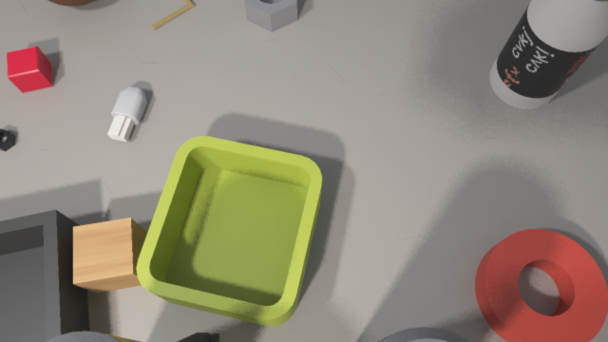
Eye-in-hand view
- dist the block at (107, 255) to the spot at (441, 216) in m?
- approximately 0.204 m
- In terms of distance to the camera, which is greater: the tray at (233, 230) or the hex key at (173, 14)?
- the hex key
- Estimate the distance between the camera and the block at (107, 255). (in m)
- approximately 0.280 m
- Let me know the depth of the bottle at (547, 49). (in m)
- approximately 0.295 m
- Tell me the distance from the viewpoint to the nut at (9, 140). (in m)
- approximately 0.337 m
- What's the as-the-crow-flies distance from the spot at (10, 181) to the cube at (28, 69) in m?
- approximately 0.077 m
